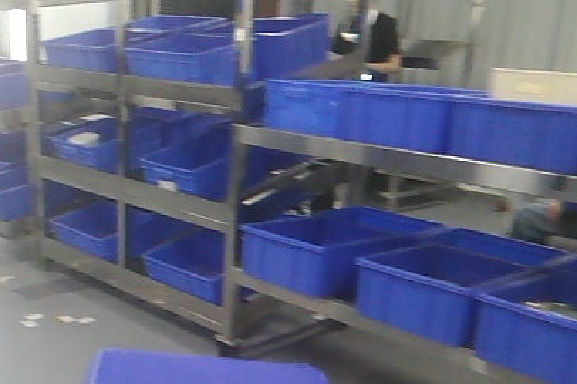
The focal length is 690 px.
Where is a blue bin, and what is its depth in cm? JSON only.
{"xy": [510, 132], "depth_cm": 168.3}
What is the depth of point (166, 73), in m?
2.613
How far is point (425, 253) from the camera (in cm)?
214.4
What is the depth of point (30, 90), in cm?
324.4
